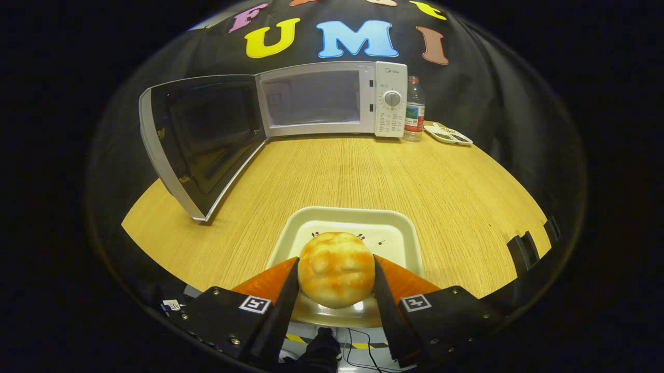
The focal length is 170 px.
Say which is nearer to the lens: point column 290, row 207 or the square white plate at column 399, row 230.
The square white plate at column 399, row 230
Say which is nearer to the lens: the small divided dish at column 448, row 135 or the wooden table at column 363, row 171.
The wooden table
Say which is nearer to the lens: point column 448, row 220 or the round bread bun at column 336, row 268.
The round bread bun at column 336, row 268
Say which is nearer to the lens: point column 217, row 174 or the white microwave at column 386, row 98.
Point column 217, row 174
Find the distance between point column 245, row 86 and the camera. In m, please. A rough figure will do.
About 0.28 metres
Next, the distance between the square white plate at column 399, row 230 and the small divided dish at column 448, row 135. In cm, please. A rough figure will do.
About 45 centimetres
